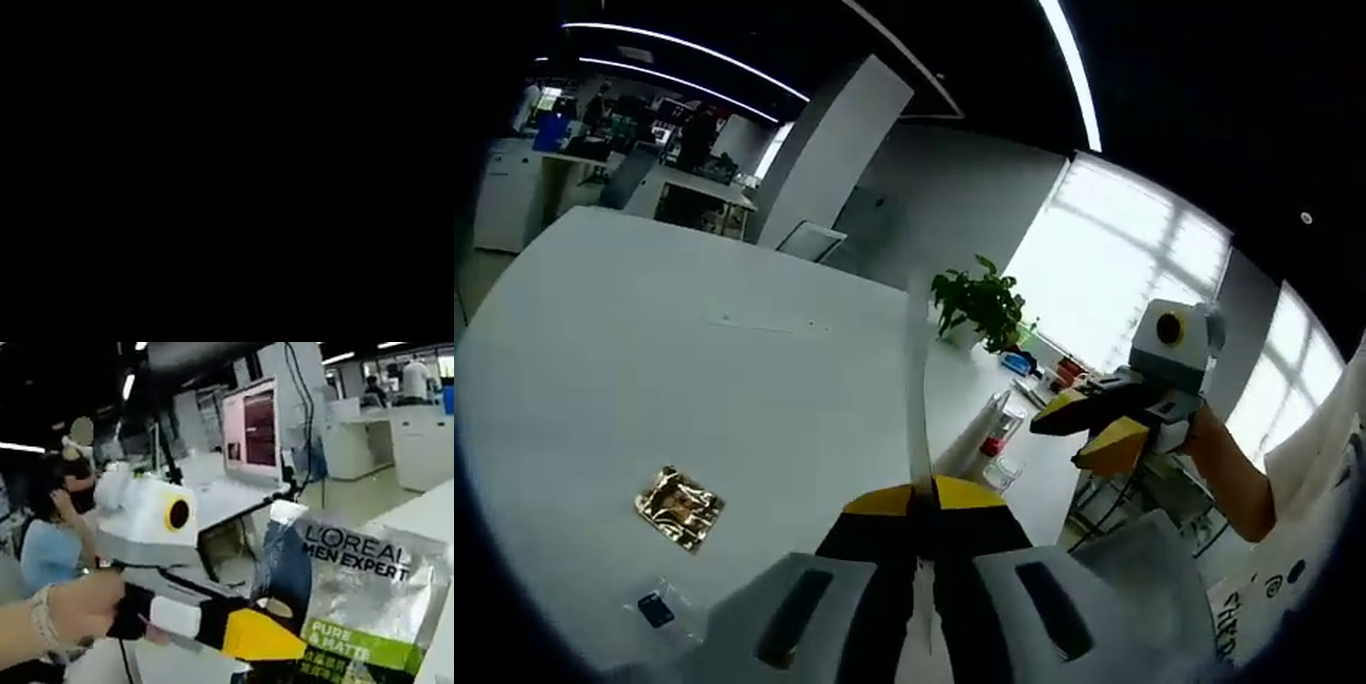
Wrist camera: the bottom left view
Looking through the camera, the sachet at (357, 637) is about 16.9 centimetres away.
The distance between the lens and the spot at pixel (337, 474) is 364.9 centimetres.
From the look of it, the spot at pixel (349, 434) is 342.2 centimetres from the camera.
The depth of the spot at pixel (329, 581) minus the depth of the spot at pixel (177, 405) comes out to -517.8 centimetres.
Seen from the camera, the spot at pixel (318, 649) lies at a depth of 17.8 centimetres.
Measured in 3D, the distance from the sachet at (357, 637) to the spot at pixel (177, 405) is 558.1 centimetres.
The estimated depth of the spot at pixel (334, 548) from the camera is 18.1 centimetres.
